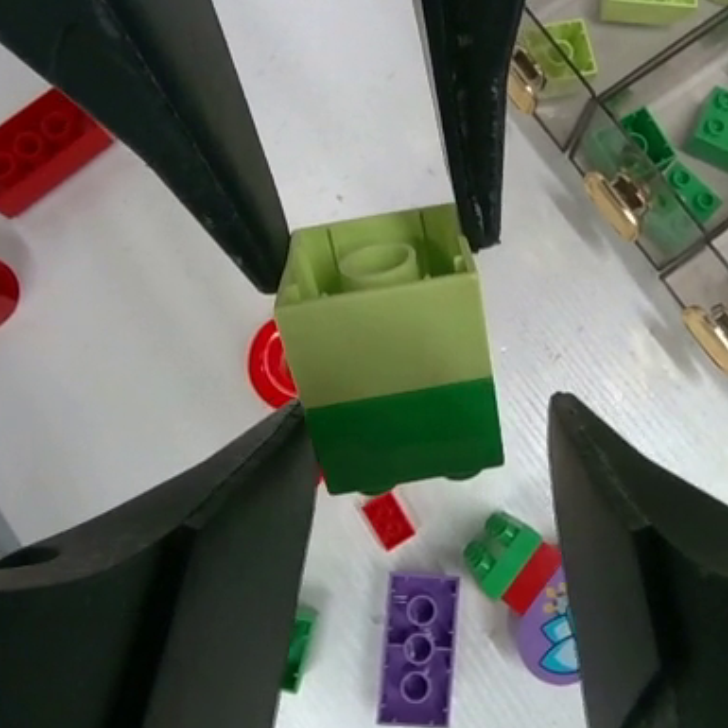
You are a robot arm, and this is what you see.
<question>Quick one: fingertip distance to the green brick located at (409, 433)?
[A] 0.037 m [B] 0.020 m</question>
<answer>B</answer>
